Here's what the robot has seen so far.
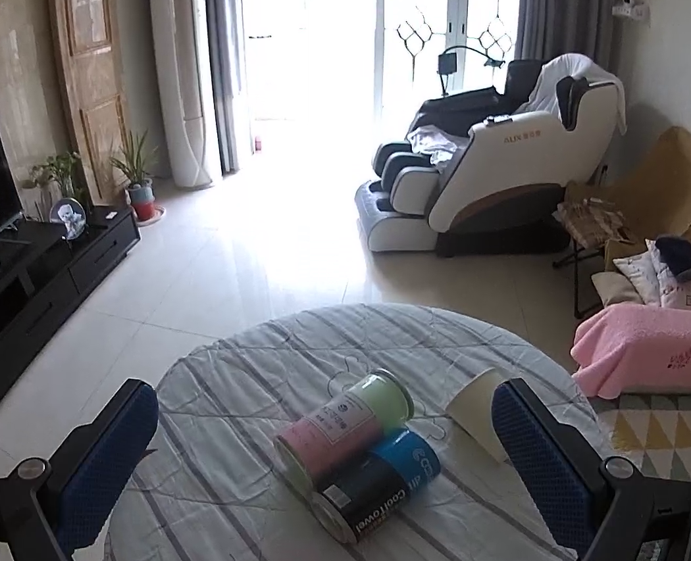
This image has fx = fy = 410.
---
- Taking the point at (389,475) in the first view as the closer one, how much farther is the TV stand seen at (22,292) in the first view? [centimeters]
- About 91 cm.
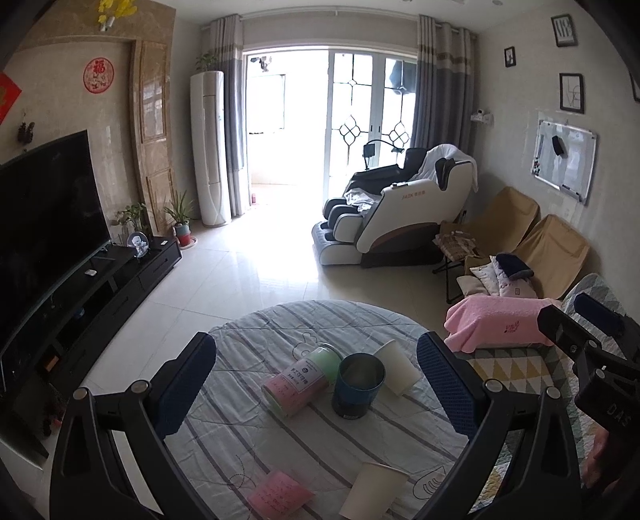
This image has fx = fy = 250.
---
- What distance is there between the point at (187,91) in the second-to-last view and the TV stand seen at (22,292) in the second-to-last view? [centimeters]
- That's roughly 161 cm.
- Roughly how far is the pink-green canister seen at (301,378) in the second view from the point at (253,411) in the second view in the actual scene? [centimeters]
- It's about 10 cm.
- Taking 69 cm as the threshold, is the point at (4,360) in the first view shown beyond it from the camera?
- yes
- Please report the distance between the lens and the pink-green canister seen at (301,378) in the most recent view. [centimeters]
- About 34 cm.
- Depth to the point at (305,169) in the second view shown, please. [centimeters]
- That's 333 cm.
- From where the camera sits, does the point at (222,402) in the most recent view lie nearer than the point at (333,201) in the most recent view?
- yes
